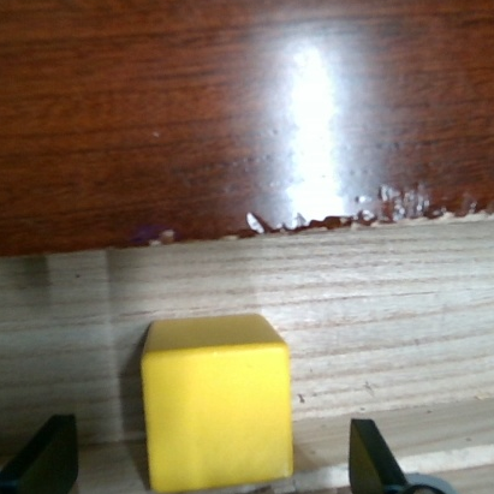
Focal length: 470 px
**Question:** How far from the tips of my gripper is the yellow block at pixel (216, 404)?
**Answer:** 1.8 centimeters

